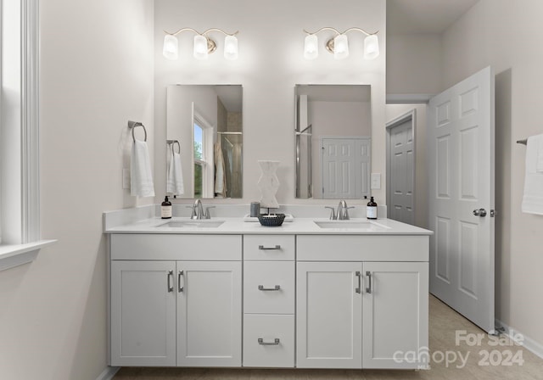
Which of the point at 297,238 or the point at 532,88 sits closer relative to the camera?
the point at 297,238

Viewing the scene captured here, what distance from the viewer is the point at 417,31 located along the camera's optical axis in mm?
3033

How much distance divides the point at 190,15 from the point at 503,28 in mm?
2314

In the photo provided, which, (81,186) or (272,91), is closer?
(81,186)

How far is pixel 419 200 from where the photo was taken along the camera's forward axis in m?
3.47

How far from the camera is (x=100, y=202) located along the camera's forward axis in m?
1.70

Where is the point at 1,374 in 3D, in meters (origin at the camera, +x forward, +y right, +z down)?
(1.08, -0.92, 0.63)

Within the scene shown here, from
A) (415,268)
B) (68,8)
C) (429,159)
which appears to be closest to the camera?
(68,8)

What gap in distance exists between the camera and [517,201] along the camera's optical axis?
2195 mm

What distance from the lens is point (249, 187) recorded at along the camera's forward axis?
2420 mm

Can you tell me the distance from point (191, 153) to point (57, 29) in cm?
116

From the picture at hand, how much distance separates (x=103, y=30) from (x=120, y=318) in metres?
1.57

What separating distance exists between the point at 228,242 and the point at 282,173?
846 millimetres

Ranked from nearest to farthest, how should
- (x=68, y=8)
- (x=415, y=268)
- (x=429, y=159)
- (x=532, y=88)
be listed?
(x=68, y=8) < (x=415, y=268) < (x=532, y=88) < (x=429, y=159)

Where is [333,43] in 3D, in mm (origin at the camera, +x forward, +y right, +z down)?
(2377, 461, -1097)

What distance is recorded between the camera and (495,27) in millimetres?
2402

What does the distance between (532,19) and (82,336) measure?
10.5ft

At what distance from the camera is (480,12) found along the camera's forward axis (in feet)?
8.41

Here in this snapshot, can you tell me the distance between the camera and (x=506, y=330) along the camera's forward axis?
2254 mm

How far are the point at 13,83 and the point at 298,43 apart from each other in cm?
183

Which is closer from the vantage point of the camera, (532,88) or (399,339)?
(399,339)

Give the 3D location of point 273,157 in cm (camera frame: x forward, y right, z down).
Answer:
(241, 2, -25)

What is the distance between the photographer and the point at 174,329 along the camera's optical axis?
1732 millimetres
